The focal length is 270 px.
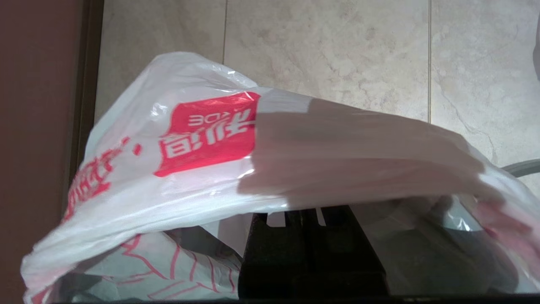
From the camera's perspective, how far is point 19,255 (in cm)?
45.9

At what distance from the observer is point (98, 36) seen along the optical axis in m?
0.558

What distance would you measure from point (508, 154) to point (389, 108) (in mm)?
138

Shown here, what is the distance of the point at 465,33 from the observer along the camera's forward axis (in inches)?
12.97

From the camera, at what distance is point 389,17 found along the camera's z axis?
0.363 m

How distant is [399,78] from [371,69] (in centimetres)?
3.9

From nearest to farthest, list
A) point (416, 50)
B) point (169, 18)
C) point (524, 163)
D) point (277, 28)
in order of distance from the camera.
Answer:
point (524, 163)
point (416, 50)
point (277, 28)
point (169, 18)

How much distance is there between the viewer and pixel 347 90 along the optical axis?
1.236 ft

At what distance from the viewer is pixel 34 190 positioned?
1.548 feet

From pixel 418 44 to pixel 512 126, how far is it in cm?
14.5

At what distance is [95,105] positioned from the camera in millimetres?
559

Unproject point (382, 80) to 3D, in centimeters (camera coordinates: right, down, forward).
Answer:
(15.0, -9.7, 36.1)

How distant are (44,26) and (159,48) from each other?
19.5 cm

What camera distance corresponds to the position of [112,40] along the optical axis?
0.546 metres

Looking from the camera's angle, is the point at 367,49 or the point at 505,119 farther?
the point at 367,49

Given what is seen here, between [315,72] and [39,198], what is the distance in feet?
1.703

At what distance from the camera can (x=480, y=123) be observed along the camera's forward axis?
1.040ft

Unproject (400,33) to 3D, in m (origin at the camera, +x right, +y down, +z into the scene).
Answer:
(0.173, -0.158, 0.357)

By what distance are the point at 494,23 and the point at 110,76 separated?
0.630 metres

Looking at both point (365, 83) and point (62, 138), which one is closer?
point (365, 83)

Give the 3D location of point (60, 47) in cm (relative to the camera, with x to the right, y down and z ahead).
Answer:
(-38.5, -19.3, 49.9)

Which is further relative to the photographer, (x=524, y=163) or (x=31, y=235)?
(x=31, y=235)

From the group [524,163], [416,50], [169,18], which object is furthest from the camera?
[169,18]
